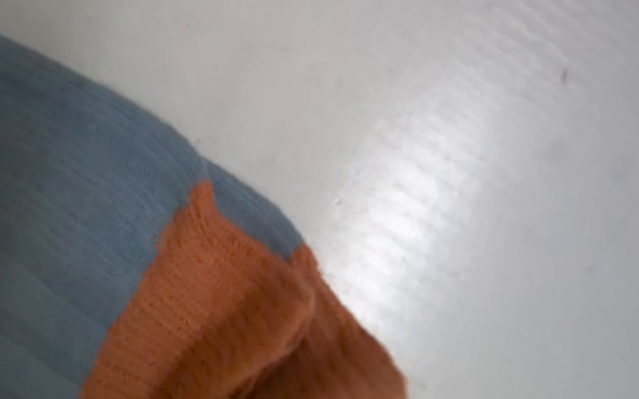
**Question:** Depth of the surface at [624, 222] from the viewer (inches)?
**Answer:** 5.0

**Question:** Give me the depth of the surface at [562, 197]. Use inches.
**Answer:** 4.8

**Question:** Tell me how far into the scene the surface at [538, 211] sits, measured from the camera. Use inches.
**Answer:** 4.8

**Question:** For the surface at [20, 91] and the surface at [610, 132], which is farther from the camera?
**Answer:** surface at [610, 132]

